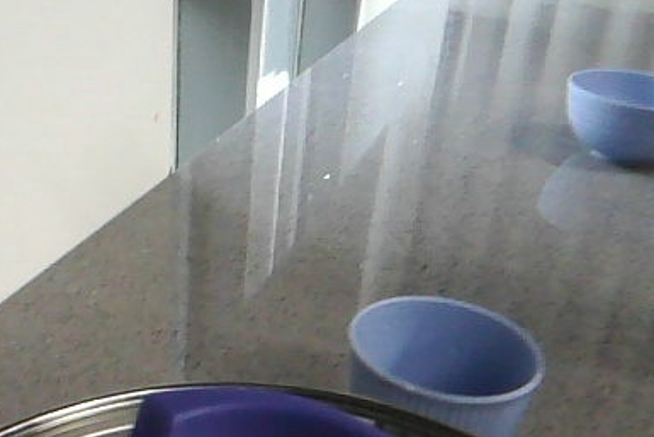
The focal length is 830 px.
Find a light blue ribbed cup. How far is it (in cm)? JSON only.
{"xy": [440, 357], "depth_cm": 41.3}
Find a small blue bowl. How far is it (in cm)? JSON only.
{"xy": [637, 118], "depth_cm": 81.3}
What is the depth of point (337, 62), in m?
1.17
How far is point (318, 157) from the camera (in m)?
0.84
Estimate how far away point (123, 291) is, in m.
0.59
